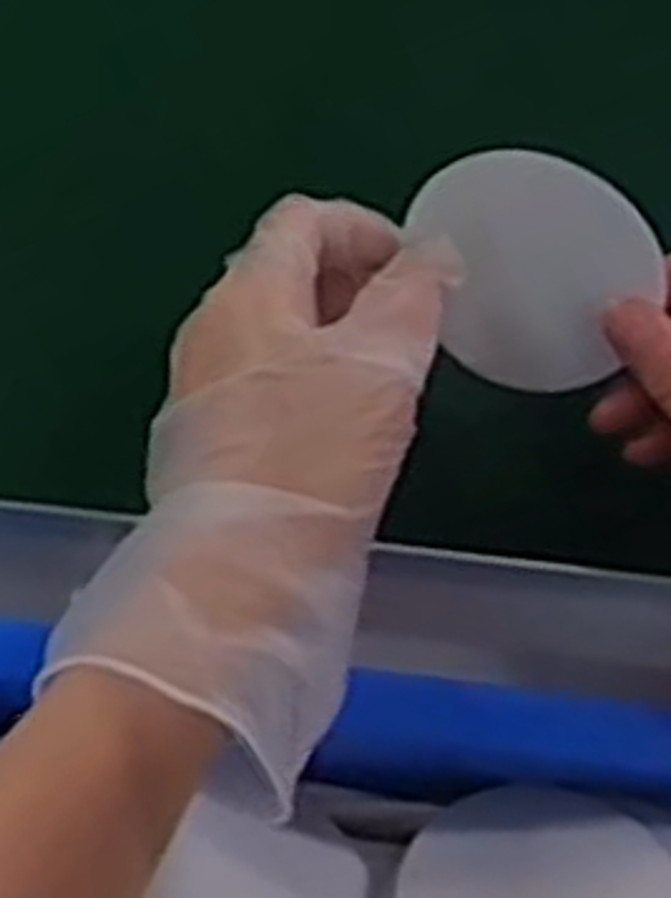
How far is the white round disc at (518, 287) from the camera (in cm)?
42.9
